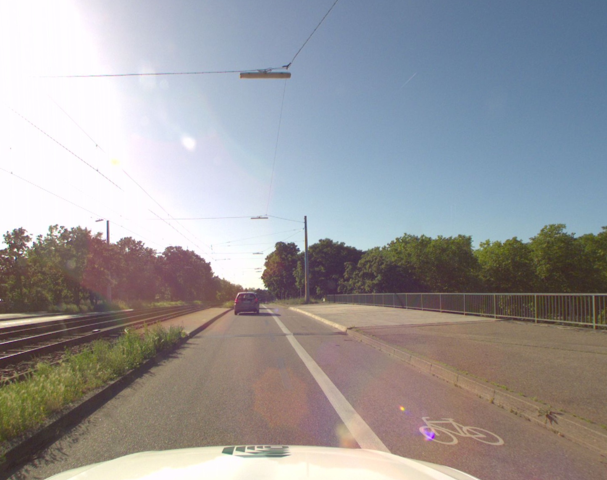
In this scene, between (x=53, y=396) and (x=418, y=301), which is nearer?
(x=53, y=396)

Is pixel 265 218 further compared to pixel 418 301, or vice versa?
pixel 265 218

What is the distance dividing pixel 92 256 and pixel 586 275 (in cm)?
6595

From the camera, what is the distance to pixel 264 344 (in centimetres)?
1120

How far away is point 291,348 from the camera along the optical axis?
1050 centimetres

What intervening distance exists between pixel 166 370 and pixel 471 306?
14.8 m

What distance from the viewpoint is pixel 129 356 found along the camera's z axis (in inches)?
296

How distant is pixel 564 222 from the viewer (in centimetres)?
6566

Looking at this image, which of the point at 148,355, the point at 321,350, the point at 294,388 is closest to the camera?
the point at 294,388

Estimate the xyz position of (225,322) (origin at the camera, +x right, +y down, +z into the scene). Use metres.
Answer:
(-3.86, 4.00, 19.46)

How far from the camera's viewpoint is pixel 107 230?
49.4 metres

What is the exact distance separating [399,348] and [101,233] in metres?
42.4

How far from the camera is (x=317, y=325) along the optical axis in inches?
678

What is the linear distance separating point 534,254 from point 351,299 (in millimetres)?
37721

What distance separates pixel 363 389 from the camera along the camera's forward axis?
6.27m

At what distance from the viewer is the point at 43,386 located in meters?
4.52

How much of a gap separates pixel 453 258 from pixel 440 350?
54.1 meters

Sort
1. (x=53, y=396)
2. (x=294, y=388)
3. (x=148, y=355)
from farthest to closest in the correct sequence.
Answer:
(x=148, y=355) → (x=294, y=388) → (x=53, y=396)

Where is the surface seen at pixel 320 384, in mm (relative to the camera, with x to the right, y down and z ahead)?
(260, 2331, 6502)

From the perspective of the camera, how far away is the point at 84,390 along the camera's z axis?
5249mm

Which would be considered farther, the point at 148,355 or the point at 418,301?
the point at 418,301

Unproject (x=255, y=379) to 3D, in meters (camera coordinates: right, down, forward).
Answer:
(-0.84, 2.37, 6.73)

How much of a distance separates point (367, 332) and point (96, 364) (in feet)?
27.3
